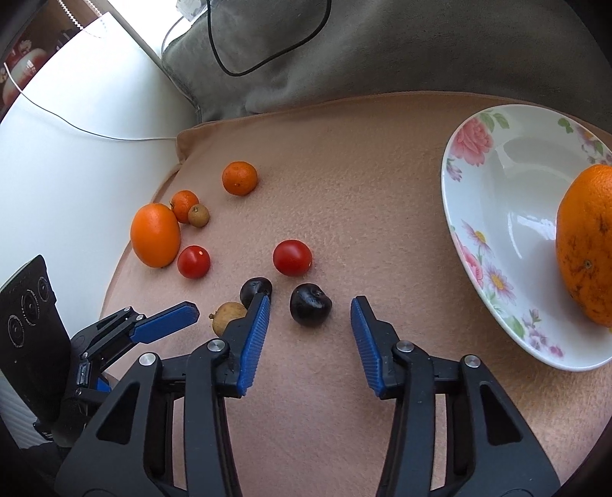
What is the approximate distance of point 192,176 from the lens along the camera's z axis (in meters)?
0.327

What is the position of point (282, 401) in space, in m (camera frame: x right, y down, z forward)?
(-0.015, 0.094, 0.114)

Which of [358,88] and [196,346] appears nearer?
[196,346]

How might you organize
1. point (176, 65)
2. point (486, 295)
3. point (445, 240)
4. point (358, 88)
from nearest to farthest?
point (486, 295) → point (445, 240) → point (358, 88) → point (176, 65)

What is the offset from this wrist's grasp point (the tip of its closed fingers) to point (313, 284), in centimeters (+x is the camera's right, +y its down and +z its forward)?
(0.2, -1.1, 0.7)

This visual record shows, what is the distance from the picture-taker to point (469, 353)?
86mm

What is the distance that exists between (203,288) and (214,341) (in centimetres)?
13.1

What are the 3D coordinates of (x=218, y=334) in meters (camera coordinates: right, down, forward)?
(-0.056, 0.059, 0.134)

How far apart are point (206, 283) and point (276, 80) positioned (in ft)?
0.791

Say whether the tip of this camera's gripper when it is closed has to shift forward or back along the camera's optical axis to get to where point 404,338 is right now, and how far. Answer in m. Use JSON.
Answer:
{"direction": "back", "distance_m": 0.022}

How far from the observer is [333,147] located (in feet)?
0.673

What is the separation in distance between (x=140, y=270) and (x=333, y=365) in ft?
0.974

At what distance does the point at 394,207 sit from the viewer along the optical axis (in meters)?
0.148

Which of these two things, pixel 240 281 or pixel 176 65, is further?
pixel 176 65

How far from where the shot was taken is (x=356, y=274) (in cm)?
13.9

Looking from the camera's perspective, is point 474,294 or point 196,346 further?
point 196,346

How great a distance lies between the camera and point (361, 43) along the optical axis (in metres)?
0.142

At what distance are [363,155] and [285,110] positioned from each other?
14.7cm

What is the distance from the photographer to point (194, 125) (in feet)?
1.247

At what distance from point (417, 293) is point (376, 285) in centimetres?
2.4

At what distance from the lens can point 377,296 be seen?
0.126 metres

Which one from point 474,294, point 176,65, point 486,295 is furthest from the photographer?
point 176,65

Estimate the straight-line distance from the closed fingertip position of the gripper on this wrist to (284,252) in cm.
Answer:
3.8

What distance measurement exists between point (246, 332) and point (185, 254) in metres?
0.140

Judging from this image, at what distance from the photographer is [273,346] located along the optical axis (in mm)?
138

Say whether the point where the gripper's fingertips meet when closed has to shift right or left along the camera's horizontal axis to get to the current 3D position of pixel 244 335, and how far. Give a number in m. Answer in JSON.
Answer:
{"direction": "left", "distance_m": 0.026}

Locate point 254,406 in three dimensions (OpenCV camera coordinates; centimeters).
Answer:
(-3.3, 10.3, 11.8)
